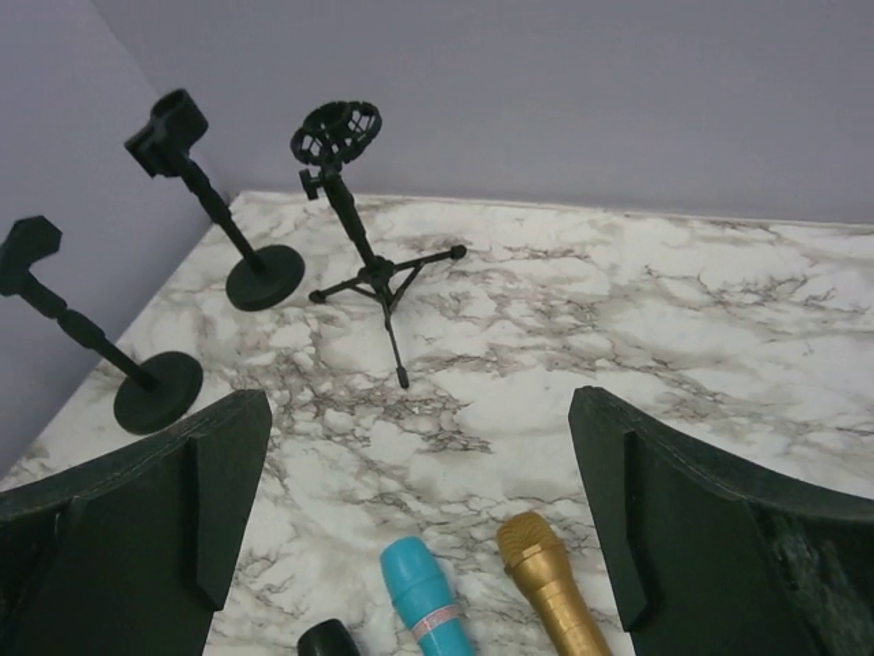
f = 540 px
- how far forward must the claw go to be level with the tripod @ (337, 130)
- 0.398 meters
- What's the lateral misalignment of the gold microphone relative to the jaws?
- 0.073 meters right
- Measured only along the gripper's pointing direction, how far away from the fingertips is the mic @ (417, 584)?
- 0.030 meters
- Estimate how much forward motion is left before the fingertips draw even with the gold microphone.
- 0.045 meters
